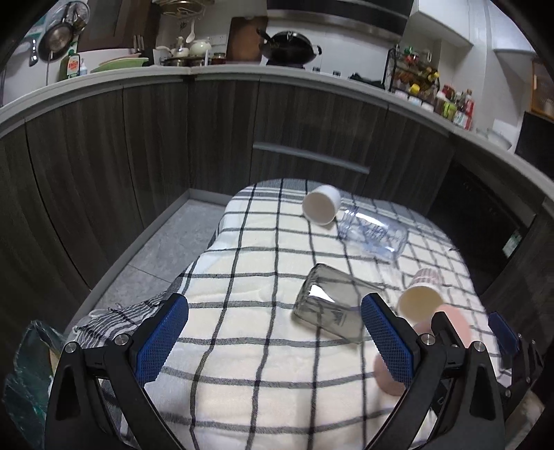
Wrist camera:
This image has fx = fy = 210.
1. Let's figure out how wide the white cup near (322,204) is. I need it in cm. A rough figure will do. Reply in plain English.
Looks like 7 cm.
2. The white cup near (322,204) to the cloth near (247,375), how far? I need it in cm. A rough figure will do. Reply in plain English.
roughly 31 cm
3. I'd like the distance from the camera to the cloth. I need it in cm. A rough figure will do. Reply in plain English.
Depth: 18 cm.
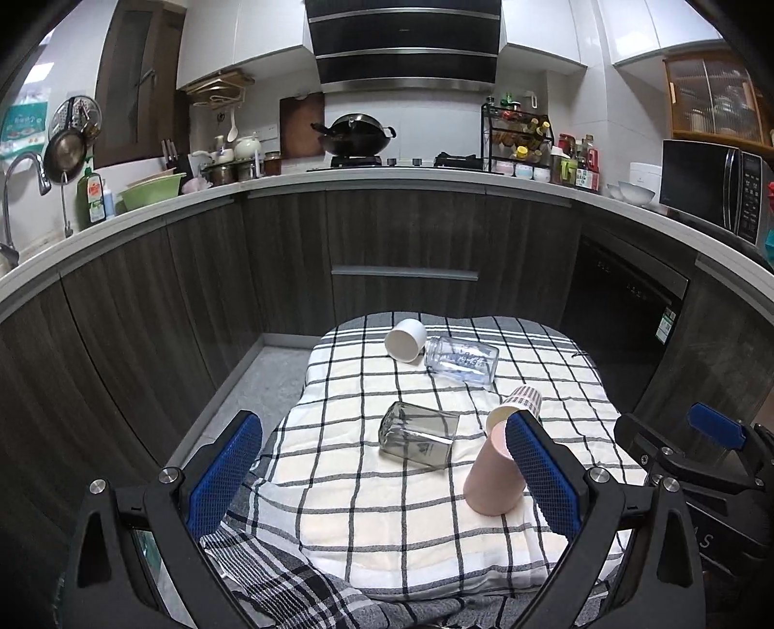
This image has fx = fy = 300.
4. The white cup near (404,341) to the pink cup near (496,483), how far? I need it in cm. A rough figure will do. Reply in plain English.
roughly 32 cm
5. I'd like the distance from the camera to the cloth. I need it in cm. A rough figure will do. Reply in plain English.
Depth: 28 cm.
